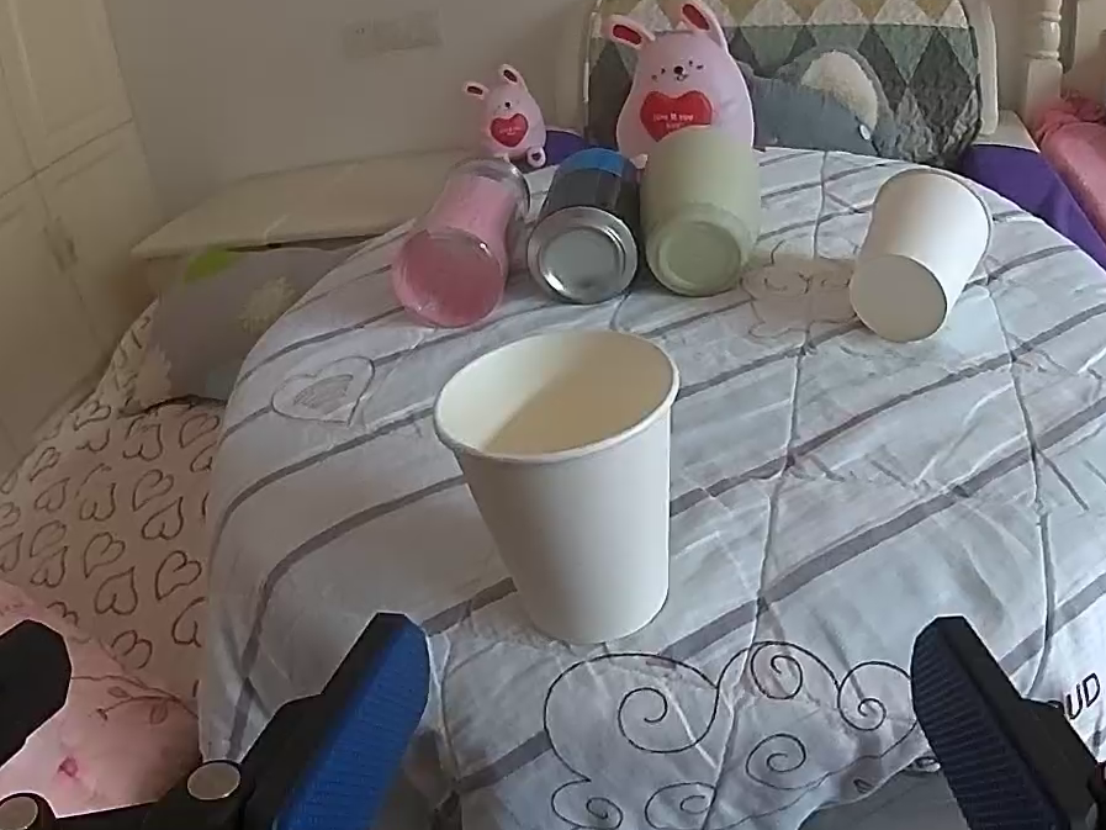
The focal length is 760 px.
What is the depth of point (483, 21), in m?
1.34
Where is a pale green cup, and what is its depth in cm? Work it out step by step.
Pixel: (697, 183)
Opposite edges: (641, 210), (760, 210)
Apparent span = 760 - 641 = 119 px
Physical span ≈ 6.7 cm
Distance = focal length · physical span / apparent span = 760 · 6.7 / 119 = 42.8 cm
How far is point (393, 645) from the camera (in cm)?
10.3
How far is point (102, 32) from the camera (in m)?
1.42
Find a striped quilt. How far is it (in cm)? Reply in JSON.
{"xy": [725, 778], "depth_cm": 23.7}
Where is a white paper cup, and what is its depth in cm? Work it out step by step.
Pixel: (560, 427)
Opposite edges: (544, 631), (559, 331)
Apparent span = √((559 - 544)² + (631 - 331)²) = 300 px
Physical span ≈ 9.8 cm
Distance = focal length · physical span / apparent span = 760 · 9.8 / 300 = 24.8 cm
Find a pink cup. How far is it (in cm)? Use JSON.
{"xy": [450, 265], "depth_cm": 41.0}
